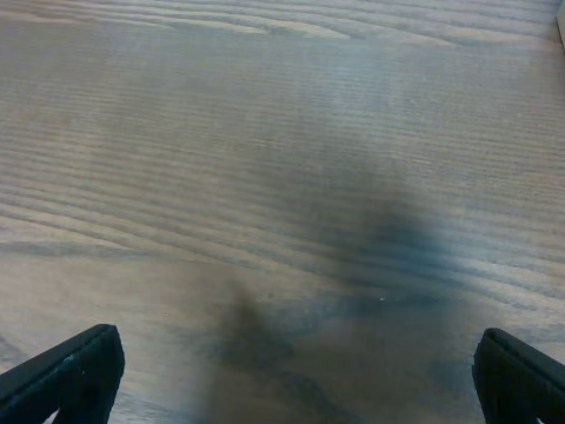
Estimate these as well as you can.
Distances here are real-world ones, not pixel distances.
Question: Say how far pixel <400, 393> is from pixel <198, 170>.
Answer: My estimate is 7.2 inches.

Question: Please give distance of pixel <332, 181> from pixel <93, 48>.
Answer: Somewhere around 10.8 inches.

Question: Is the gap between the camera and pixel <93, 48> smaller than 8 inches?
Answer: No.

Question: Please report the distance between the lens and pixel <332, 181>.
Answer: Estimated at 9.6 inches.

Question: Tell me by how much pixel <397, 26> is farther from the camera than pixel <148, 272>.
Answer: 3.8 inches behind.

Question: Find the distance between pixel <198, 170> and the camera.
Answer: Somewhere near 10.4 inches.

Question: Does pixel <307, 249> fall at a range of less than 21 inches from the camera?
Answer: Yes.

Question: I'd like the distance from the camera to pixel <400, 393>.
Answer: 6.9 inches, roughly.

